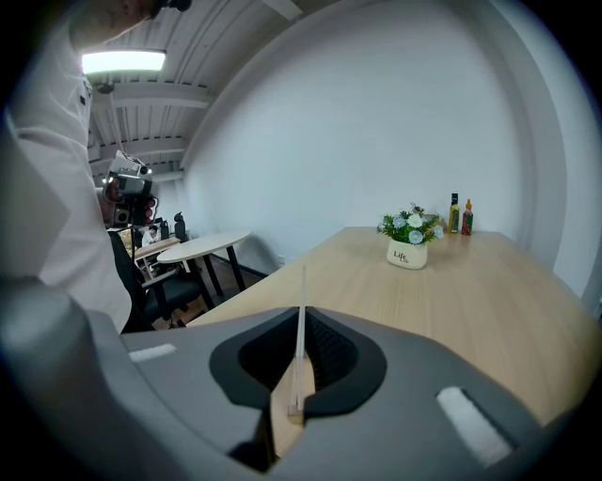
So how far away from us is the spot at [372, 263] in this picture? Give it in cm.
About 44.5 cm from the camera.
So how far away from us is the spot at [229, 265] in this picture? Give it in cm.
Roughly 260.9 cm from the viewpoint.
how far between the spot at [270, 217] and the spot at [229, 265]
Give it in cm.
Close to 176.3 cm.
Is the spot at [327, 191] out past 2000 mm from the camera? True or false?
False.
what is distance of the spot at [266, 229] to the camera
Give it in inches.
It's 61.9 in away.
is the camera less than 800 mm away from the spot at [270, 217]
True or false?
False.
